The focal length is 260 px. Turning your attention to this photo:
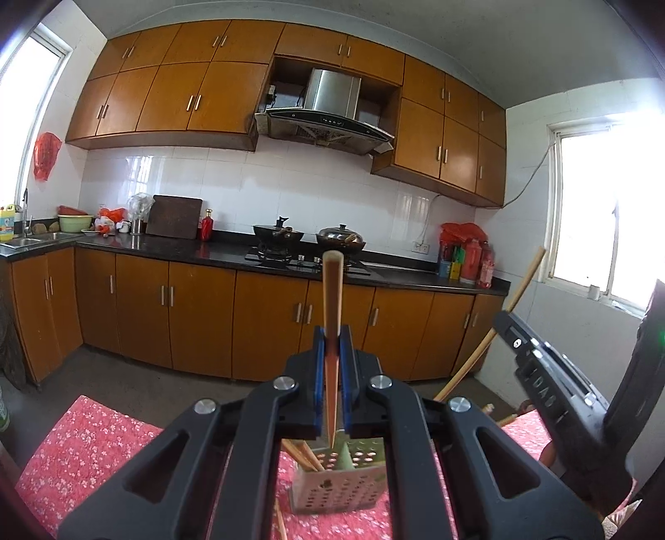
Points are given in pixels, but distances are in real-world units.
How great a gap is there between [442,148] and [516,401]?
1.932m

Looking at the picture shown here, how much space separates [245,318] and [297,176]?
1051 mm

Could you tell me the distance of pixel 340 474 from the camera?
0.692ft

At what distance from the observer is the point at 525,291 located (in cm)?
148.0

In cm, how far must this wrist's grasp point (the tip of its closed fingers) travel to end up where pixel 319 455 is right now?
23.4

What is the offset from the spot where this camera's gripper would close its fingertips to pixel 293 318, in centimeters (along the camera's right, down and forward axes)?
(-20.2, 21.6, 120.2)

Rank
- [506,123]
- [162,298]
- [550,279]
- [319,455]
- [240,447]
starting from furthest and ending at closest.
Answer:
1. [506,123]
2. [550,279]
3. [162,298]
4. [319,455]
5. [240,447]

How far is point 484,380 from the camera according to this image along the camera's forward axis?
170.7cm

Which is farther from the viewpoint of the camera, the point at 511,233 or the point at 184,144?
the point at 511,233

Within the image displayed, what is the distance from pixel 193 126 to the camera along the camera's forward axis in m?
1.174

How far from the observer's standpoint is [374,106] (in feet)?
5.676

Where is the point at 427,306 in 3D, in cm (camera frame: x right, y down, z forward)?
(59.3, 22.1, 150.0)

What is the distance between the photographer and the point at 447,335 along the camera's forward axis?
159.1cm

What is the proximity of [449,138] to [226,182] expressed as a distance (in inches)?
64.21

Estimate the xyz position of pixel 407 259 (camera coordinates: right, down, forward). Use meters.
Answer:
(0.623, -0.096, 2.017)

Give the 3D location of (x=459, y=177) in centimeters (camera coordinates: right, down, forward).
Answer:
(93.0, -68.2, 160.8)

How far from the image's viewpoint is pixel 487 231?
1.939 meters

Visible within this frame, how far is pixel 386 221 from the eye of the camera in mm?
1931

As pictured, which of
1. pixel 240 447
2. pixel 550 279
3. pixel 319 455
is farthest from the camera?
pixel 550 279

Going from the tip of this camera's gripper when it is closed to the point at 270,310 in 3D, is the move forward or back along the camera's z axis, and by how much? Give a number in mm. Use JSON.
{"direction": "forward", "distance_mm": 1165}

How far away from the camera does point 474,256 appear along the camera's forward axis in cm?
173.0

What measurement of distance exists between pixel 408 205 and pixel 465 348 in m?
1.208

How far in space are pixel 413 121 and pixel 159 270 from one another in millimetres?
1802

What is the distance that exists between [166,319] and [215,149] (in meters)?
1.206

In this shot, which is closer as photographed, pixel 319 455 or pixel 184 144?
pixel 319 455

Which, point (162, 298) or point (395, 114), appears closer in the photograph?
point (162, 298)

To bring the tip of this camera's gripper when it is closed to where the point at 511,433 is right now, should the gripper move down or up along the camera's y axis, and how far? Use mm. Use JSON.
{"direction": "down", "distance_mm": 366}
